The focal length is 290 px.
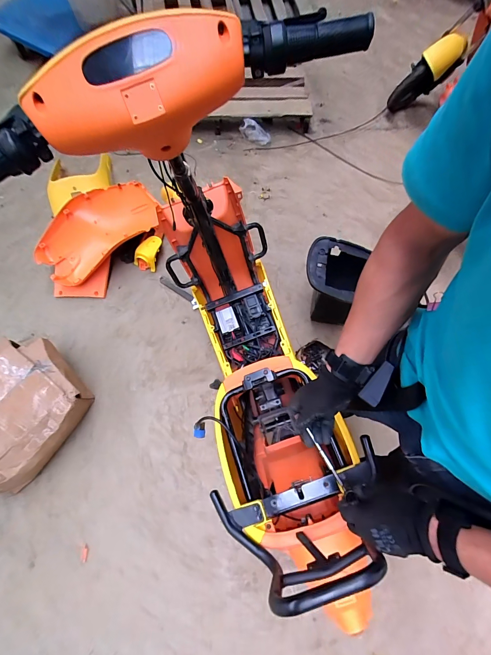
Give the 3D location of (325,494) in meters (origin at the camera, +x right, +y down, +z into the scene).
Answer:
(0.158, 0.330, 0.577)

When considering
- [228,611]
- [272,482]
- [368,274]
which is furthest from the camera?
[228,611]

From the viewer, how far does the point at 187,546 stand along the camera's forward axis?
3.301 ft

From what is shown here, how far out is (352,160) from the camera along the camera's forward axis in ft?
5.711

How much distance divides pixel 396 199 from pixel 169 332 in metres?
1.437

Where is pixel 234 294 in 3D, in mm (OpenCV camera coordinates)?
(-43, -125, 1129)

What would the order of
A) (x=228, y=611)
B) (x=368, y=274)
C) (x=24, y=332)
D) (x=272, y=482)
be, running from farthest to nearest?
(x=24, y=332)
(x=228, y=611)
(x=272, y=482)
(x=368, y=274)

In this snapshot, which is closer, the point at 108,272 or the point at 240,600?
the point at 240,600

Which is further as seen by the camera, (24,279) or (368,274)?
(24,279)

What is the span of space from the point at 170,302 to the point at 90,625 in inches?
46.58

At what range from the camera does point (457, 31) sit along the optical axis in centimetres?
151.6

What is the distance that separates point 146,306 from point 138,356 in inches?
10.04

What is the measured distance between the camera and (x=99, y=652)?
0.920m

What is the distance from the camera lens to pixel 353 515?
0.428 metres

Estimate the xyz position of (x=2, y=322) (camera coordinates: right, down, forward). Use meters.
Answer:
(-1.096, -0.022, 1.320)

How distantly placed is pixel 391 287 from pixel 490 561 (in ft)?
1.005

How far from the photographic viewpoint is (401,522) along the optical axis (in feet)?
1.255

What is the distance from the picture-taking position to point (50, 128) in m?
0.393

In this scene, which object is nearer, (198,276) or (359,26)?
(359,26)

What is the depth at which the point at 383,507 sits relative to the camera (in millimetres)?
404

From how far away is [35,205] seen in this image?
1.613 meters

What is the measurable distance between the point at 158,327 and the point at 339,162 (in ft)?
4.720

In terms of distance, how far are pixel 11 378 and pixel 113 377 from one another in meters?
0.342
